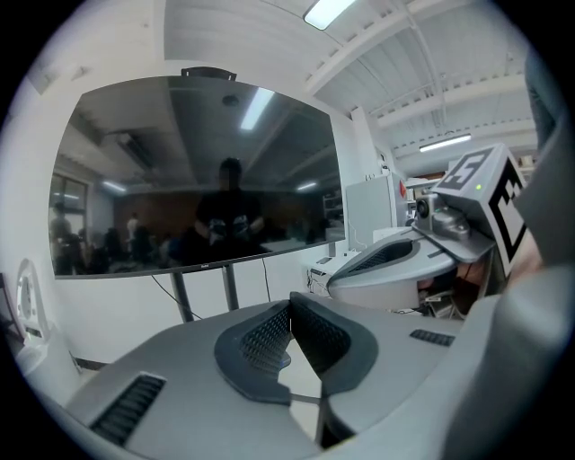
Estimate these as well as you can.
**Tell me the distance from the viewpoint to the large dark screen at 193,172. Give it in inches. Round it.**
about 13 in

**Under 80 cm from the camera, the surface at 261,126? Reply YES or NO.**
YES

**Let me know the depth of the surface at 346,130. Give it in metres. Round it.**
about 1.74 m

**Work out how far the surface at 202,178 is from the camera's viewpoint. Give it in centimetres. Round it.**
about 35 cm

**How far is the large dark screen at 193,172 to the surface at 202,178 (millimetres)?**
about 33 mm

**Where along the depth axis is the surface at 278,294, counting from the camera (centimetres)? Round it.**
about 102 cm

